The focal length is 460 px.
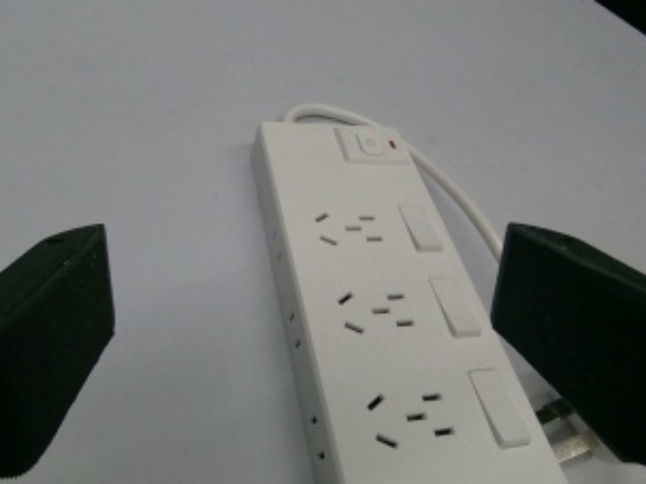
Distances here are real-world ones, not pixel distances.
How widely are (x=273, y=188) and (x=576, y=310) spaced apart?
160 mm

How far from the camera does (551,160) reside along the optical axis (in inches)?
13.66

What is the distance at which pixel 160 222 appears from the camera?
224 mm

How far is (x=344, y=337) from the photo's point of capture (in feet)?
0.61

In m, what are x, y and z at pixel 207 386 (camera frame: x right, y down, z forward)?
(-0.047, 0.059, 0.184)

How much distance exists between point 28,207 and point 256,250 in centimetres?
11.2

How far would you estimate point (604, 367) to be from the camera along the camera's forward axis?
0.08 meters

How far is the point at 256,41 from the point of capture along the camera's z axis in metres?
0.34

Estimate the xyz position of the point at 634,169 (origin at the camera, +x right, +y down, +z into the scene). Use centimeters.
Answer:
(23.1, -5.4, 37.2)

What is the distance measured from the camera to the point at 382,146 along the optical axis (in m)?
0.26

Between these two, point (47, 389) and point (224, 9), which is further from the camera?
point (224, 9)

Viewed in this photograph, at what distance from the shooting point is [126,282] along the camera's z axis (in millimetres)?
200

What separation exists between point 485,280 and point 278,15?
265 millimetres

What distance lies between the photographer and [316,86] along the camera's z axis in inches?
12.89

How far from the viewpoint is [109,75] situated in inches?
10.96

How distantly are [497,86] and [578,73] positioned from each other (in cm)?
11.1

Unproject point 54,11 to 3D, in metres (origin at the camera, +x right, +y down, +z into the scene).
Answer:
(-0.188, -0.162, 0.304)

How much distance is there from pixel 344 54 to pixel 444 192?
5.76 inches

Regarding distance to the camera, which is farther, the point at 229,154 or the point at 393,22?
the point at 393,22

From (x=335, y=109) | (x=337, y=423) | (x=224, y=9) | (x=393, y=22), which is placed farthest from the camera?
(x=393, y=22)

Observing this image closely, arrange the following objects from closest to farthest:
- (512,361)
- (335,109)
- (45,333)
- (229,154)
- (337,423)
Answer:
(45,333) < (337,423) < (512,361) < (229,154) < (335,109)

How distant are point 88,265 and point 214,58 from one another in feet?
0.89

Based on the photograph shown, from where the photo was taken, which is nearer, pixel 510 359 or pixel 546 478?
pixel 546 478
